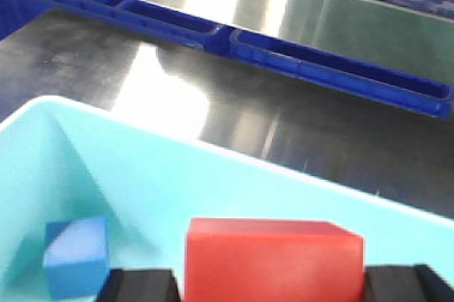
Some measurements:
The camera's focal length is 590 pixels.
1. Which side of the red cube at column 272, row 290, right or left as the camera sees it, would you poke so that it slides closer to the blue cube at column 76, row 264?
right
2. Which side of the red cube at column 272, row 290 is the midpoint between the red cube at column 272, row 290 and the blue cube at column 76, row 264, right or left?
left
